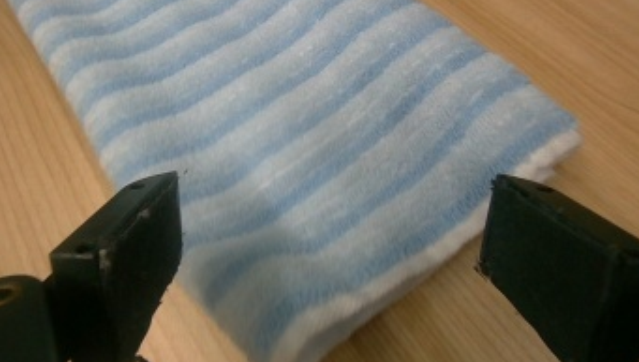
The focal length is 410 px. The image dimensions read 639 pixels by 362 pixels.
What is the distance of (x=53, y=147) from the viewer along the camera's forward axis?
171 mm

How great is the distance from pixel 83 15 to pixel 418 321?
208 millimetres

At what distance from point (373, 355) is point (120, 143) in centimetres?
12.4

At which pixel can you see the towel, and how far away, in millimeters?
[298, 115], 164 millimeters

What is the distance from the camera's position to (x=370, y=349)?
0.134m

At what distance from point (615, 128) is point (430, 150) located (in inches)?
2.92

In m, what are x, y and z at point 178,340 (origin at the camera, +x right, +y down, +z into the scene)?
(-0.048, 0.055, 0.136)

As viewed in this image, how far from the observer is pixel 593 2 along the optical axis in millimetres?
191

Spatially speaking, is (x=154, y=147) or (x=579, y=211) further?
(x=154, y=147)

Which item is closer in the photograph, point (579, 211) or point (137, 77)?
point (579, 211)

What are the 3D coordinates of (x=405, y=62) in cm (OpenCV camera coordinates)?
(3.5, -4.8, 16.9)

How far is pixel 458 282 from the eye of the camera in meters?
0.142

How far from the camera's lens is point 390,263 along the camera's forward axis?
0.421ft

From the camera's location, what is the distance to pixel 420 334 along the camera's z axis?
5.32 inches

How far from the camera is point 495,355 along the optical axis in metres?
0.132

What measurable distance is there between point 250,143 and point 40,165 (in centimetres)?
9.4

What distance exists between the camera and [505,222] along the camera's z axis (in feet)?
0.302

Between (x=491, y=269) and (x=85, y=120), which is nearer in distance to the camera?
(x=491, y=269)
